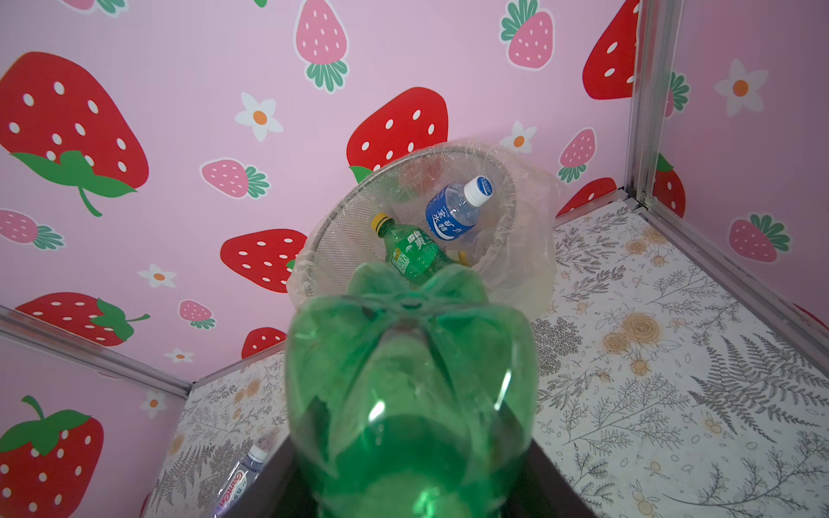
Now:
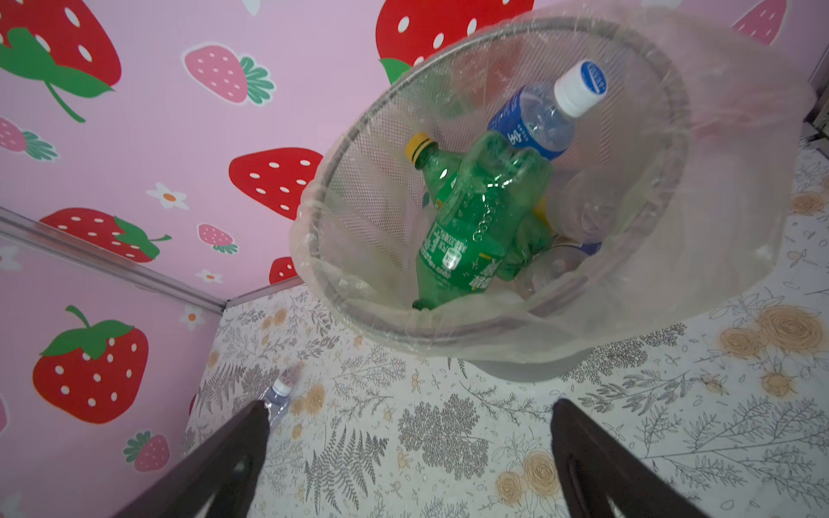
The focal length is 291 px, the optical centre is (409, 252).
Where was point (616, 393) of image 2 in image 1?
[544, 396]
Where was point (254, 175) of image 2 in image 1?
[242, 253]
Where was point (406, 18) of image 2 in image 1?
[367, 142]
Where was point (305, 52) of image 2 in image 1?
[296, 163]
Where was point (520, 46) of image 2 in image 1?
[439, 160]
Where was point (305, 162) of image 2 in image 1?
[288, 240]
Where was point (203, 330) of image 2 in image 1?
[164, 417]
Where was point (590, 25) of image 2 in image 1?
[472, 151]
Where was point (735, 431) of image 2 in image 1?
[621, 406]
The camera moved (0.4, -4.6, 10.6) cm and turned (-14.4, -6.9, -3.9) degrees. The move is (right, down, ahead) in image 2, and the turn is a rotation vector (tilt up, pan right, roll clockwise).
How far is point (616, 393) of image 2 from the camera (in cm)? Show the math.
Same point in image 1: (544, 396)
Lens distortion: small, but non-square pixels can throw off triangulation
Depth: about 32.5 cm
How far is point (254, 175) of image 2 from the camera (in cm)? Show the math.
Same point in image 1: (242, 253)
Lens distortion: small
Corrected for the turn = (242, 253) rotated by (14.4, 6.9, 3.9) degrees = (284, 170)
Disparity in x = 284 - 254 = 30 px
Pixels from centre = 284 - 409 = -125 px
Depth = (focal length * move right - pixels from centre * move ahead) / disparity = (291 * 0.4 - (-125) * 10.6) / 30 = (116.4 - (-1325)) / 30 = 1441.4 / 30 = 48.0 cm
